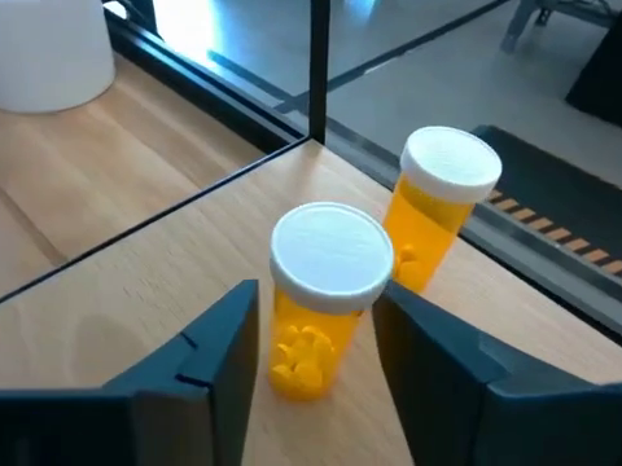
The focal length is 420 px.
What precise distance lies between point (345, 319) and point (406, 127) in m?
1.677

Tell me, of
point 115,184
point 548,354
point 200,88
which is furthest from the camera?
point 200,88

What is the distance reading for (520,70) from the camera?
85.65 inches

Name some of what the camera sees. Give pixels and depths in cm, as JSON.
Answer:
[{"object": "white cap", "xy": [315, 304], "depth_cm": 8.4}]

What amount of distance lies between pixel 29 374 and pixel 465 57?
2.411 metres

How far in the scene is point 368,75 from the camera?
1.888 meters

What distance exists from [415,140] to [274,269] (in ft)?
0.202

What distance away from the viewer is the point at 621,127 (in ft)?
6.164

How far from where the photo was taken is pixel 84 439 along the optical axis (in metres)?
0.034

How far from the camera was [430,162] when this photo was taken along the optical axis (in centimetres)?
11.6

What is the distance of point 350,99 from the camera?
174.3 cm

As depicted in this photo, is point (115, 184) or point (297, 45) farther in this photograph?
point (297, 45)

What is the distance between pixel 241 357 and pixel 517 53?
105.43 inches

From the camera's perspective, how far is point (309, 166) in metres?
0.204

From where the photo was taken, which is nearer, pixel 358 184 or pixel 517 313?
pixel 517 313

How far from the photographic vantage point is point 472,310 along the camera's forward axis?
163 millimetres

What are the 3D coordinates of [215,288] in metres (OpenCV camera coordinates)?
(-0.036, 0.021, 0.156)

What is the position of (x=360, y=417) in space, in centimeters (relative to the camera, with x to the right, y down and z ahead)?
(1.5, 5.7, 13.1)
